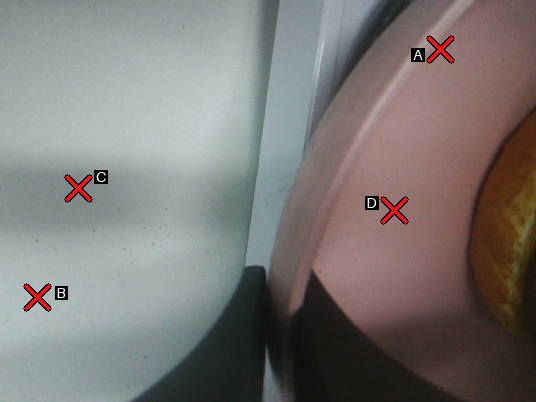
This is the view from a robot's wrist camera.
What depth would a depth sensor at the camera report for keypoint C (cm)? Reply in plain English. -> From the viewpoint of this photo, keypoint C is 14.1 cm away.
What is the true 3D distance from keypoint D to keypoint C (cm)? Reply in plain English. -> Keypoint D and keypoint C sit about 10.3 cm from each other.
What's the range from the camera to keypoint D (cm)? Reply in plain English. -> The distance between the lens and keypoint D is 12.7 cm.
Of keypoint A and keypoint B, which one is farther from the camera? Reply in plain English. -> Ranking keypoint B and keypoint A by depth, the farther comes out as keypoint B.
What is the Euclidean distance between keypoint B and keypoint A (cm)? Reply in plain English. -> The segment joining keypoint B and keypoint A has a length of 14.4 cm.
